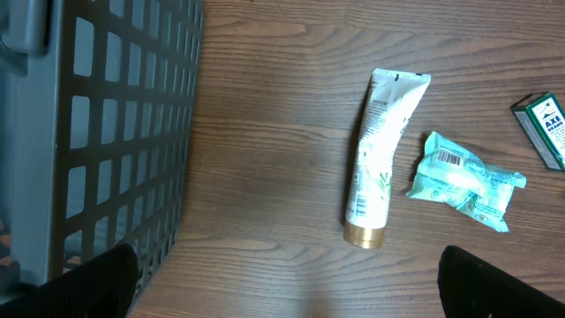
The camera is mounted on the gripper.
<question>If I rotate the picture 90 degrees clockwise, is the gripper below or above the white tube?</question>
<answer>Above.</answer>
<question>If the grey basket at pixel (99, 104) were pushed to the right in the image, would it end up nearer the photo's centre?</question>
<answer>Yes.</answer>
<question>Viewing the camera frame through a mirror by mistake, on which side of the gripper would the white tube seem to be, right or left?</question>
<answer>Left.</answer>
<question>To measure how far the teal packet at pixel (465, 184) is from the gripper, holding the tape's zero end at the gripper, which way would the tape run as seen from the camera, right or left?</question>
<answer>Right.</answer>
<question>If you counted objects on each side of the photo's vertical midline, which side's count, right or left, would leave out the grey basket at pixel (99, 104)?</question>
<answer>Right.</answer>
